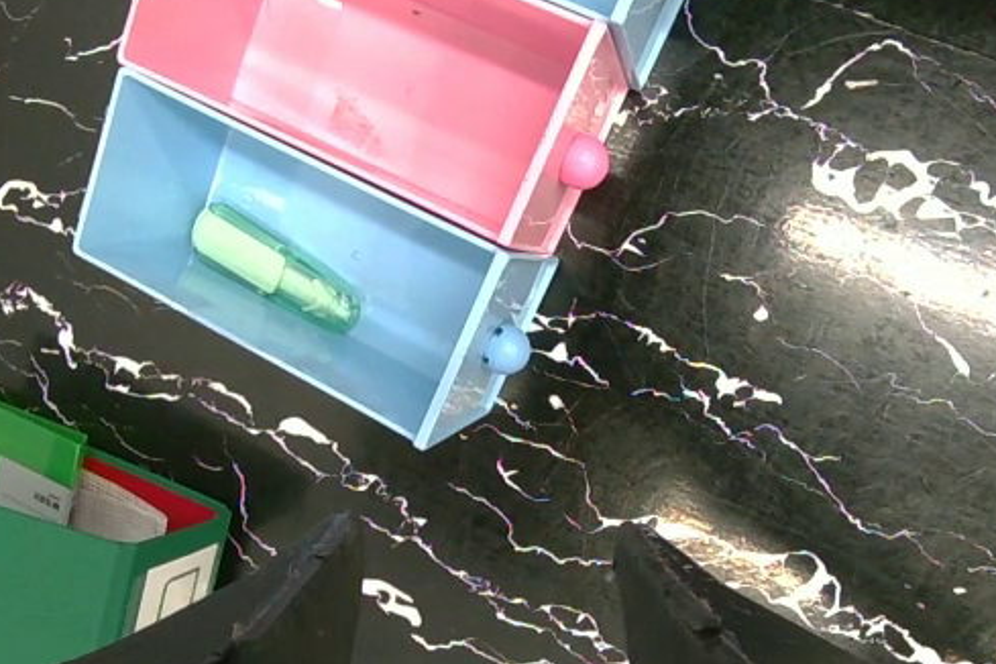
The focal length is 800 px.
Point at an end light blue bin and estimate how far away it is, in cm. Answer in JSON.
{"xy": [426, 353], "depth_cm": 34.8}
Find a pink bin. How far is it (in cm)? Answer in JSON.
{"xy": [440, 84], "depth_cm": 33.0}
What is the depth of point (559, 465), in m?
0.344
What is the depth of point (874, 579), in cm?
31.6
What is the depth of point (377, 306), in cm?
35.2
